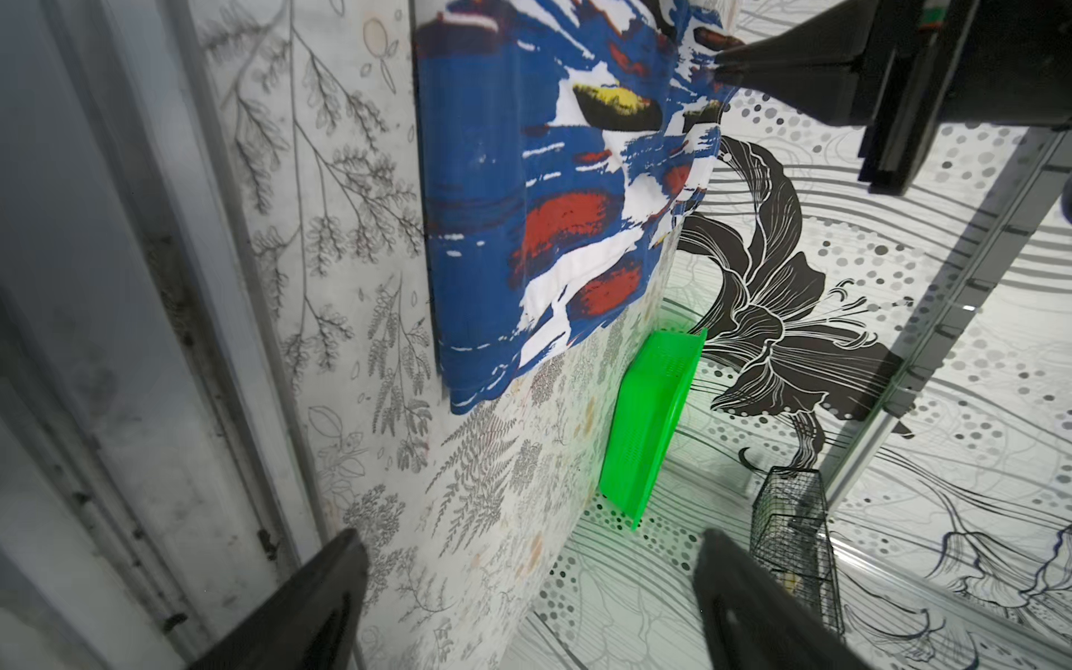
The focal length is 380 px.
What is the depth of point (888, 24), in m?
0.153
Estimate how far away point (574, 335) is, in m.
0.283
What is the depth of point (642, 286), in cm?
37.1
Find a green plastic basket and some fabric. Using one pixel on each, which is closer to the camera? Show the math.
Green plastic basket: at (656, 382), depth ≈ 63.0 cm
Fabric: at (575, 103), depth ≈ 20.5 cm
Comparison: 20.5 < 63.0
Answer: fabric
